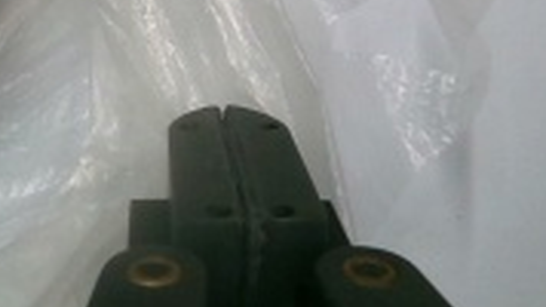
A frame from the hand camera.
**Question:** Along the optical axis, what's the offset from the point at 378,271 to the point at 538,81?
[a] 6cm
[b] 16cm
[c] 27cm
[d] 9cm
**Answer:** a

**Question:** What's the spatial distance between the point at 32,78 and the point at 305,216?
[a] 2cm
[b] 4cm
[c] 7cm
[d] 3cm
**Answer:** c

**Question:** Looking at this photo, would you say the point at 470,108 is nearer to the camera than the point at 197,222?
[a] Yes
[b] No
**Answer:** b

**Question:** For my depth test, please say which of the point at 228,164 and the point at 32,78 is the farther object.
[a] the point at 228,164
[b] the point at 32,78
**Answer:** b

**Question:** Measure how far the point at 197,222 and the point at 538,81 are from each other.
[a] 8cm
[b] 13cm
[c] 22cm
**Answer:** a

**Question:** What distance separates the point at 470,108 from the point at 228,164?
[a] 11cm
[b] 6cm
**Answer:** b

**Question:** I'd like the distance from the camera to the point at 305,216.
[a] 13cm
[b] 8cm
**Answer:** b

